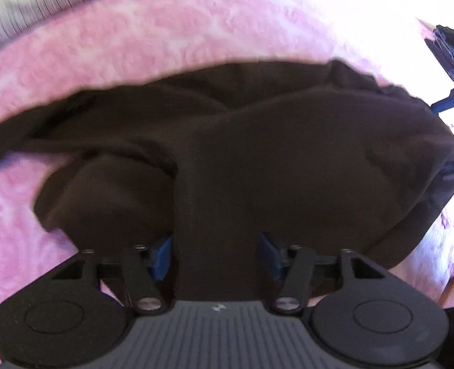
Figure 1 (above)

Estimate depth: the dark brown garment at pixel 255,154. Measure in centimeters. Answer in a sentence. The dark brown garment at pixel 255,154 is at a depth of 21 centimetres.
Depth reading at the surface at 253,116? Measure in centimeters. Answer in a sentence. Along the camera's viewing axis, the surface at 253,116 is 22 centimetres out.
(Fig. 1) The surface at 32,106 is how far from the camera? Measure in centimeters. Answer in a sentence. The distance between the lens and the surface at 32,106 is 23 centimetres.
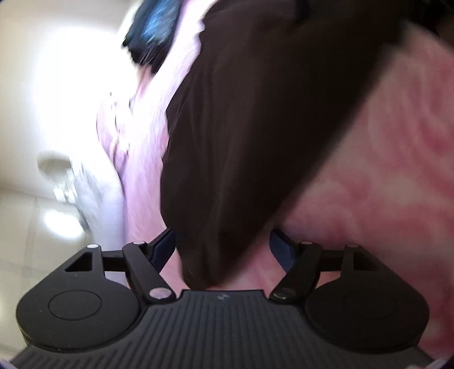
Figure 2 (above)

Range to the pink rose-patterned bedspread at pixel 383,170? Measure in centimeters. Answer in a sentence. The pink rose-patterned bedspread at pixel 383,170 appears at a camera distance of 9 centimetres.
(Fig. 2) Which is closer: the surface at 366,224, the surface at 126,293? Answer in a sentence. Measured from the camera, the closer of the surface at 366,224 and the surface at 126,293 is the surface at 126,293.
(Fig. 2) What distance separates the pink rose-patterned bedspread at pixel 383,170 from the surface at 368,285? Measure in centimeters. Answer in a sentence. The pink rose-patterned bedspread at pixel 383,170 and the surface at 368,285 sit about 7 centimetres from each other.
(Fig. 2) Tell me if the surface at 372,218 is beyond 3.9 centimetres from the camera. yes
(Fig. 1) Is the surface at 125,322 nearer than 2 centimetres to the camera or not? no
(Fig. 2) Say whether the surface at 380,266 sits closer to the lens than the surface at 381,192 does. yes
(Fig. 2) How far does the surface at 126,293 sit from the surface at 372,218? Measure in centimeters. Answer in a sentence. The 3D distance between the surface at 372,218 and the surface at 126,293 comes to 12 centimetres.
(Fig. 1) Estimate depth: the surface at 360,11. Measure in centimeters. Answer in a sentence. Measured from the camera, the surface at 360,11 is 49 centimetres away.
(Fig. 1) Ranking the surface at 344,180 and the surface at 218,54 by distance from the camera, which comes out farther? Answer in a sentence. Between the surface at 218,54 and the surface at 344,180, the one that lies farther from the camera is the surface at 218,54.
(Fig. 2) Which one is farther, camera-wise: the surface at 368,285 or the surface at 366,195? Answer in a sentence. Ranking the surface at 368,285 and the surface at 366,195 by depth, the farther comes out as the surface at 366,195.
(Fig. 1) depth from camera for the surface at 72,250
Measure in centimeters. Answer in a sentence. The range from the camera to the surface at 72,250 is 17 centimetres.
